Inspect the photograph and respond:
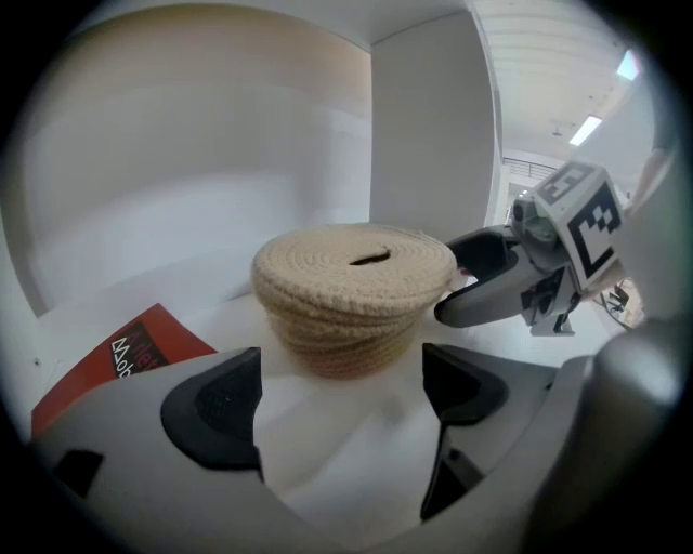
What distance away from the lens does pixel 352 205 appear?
0.446 m

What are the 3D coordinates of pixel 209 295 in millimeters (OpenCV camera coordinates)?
(-269, 43, 265)

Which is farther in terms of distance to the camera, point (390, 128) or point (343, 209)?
point (343, 209)

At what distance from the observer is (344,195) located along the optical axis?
1.364 ft

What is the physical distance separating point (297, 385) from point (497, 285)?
0.643ft

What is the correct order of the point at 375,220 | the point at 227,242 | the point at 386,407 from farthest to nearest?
the point at 375,220, the point at 227,242, the point at 386,407

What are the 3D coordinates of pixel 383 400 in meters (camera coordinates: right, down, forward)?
(0.035, 0.118, 0.128)

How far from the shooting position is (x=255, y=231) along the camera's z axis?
0.296m

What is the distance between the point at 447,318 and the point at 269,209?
0.344 metres

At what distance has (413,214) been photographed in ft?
0.877

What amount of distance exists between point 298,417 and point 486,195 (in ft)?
1.106

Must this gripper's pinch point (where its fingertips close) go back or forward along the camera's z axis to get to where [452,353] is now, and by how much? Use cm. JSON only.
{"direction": "back", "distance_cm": 3.3}

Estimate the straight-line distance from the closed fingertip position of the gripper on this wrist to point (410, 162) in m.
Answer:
0.291

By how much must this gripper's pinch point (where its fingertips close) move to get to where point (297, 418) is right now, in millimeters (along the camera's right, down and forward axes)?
(-52, 74, 3)

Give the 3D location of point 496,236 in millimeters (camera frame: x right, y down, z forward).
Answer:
(165, -42, 140)

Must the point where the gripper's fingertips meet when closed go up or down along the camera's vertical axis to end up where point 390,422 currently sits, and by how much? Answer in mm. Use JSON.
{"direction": "down", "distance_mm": 74}

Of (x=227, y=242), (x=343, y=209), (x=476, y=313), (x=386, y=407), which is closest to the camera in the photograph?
(x=476, y=313)

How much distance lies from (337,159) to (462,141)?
11.36 inches

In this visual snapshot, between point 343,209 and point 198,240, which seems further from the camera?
point 343,209

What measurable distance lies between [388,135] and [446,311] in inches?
12.29

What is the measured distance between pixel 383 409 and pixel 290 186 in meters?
0.393

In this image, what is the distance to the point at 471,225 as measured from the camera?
0.200 meters

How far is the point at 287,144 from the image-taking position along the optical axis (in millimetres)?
269

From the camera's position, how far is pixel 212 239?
0.804 feet

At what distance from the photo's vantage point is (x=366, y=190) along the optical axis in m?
0.463

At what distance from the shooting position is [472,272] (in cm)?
18.0
